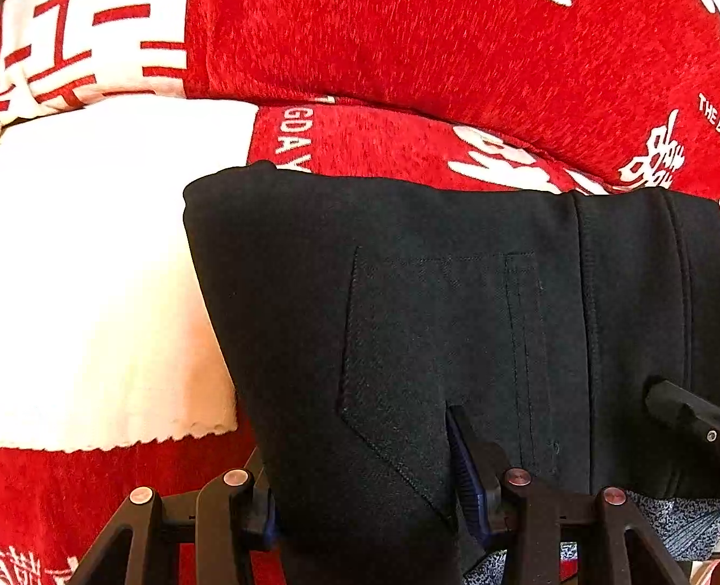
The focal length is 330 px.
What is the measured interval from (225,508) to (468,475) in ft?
0.215

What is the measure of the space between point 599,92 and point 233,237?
1.560 feet

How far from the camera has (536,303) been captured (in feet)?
0.447

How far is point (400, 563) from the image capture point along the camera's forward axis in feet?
0.235

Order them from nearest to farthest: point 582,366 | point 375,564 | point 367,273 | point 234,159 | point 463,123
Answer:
point 375,564
point 367,273
point 582,366
point 234,159
point 463,123

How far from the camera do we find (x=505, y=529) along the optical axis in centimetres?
5.7

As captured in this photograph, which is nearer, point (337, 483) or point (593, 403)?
point (337, 483)

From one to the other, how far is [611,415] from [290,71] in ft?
1.362

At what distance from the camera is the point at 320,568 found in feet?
0.232

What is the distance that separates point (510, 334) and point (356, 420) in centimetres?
7.9

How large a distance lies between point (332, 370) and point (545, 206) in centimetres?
13.5

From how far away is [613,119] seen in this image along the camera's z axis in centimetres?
32.1

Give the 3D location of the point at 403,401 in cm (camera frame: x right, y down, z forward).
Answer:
(1.3, 3.3, 9.6)

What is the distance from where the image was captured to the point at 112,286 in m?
0.182

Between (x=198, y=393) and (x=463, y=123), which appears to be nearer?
(x=198, y=393)

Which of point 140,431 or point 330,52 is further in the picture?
point 330,52

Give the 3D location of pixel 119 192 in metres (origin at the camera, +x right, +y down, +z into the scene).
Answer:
(-0.202, -0.089, 0.217)

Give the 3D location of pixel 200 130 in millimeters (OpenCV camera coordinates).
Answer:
(-158, -164, 275)

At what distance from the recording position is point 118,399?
0.157 metres

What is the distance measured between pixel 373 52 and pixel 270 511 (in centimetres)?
38.5

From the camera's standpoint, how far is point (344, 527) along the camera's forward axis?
0.075 meters

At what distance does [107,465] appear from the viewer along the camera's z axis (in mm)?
140

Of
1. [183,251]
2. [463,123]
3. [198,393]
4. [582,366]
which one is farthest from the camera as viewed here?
[463,123]
